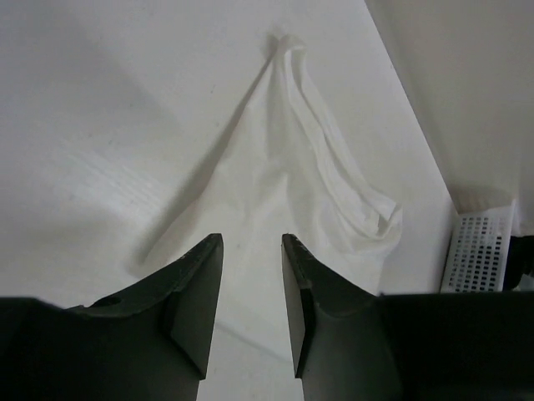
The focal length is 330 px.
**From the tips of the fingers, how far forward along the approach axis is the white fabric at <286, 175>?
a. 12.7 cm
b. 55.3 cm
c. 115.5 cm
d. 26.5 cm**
a.

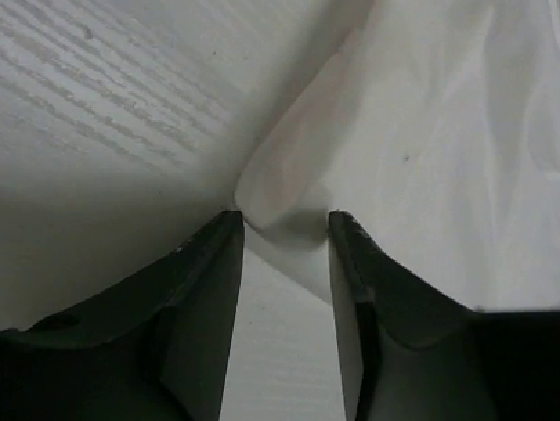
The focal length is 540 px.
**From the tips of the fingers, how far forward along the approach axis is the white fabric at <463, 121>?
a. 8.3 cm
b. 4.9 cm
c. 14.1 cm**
a.

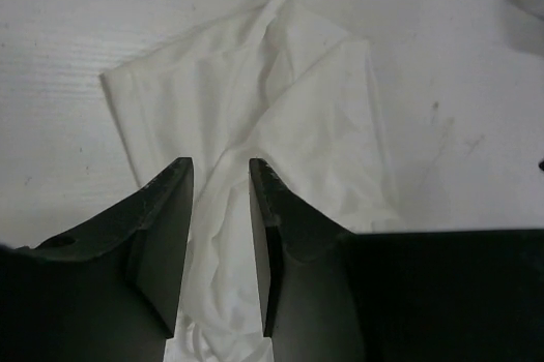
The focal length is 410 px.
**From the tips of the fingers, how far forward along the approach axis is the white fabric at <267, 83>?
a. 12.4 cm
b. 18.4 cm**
a.

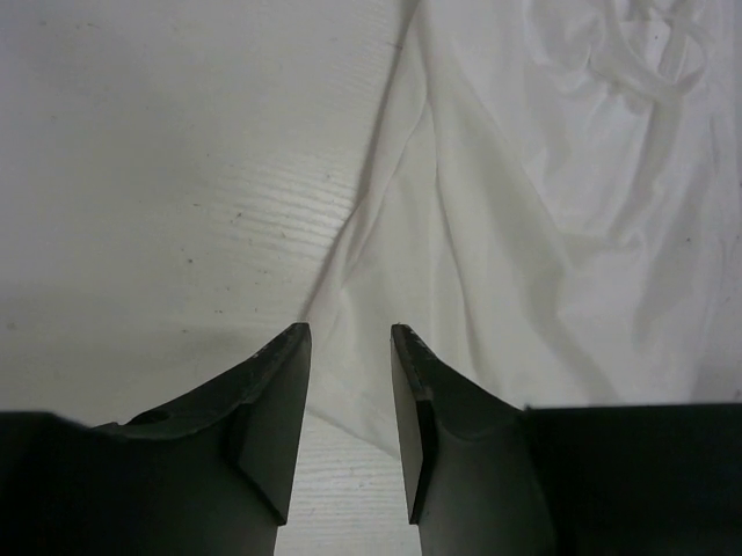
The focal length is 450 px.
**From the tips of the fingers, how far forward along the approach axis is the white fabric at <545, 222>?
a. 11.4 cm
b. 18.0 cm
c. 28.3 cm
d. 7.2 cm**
a.

